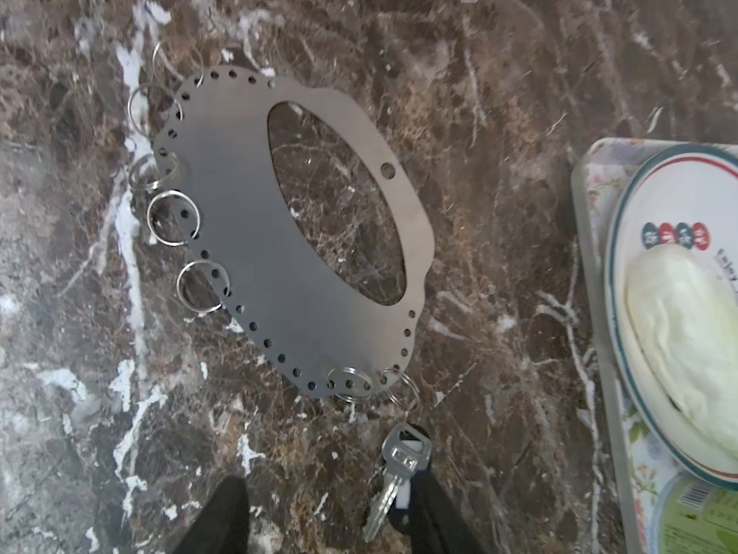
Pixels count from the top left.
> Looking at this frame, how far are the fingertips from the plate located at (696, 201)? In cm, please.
32.2 cm
